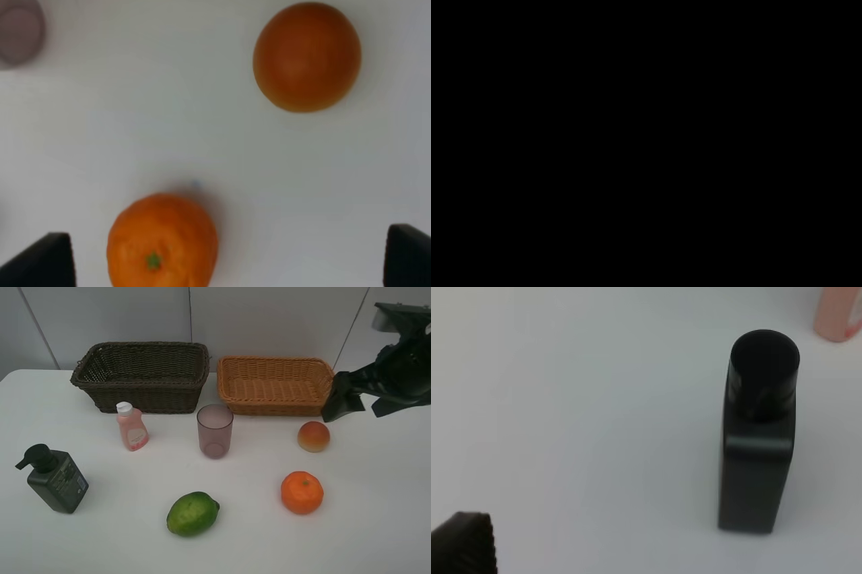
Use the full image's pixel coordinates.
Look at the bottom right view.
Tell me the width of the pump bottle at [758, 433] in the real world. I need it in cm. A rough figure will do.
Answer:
3
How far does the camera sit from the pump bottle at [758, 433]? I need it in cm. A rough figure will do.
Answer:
29
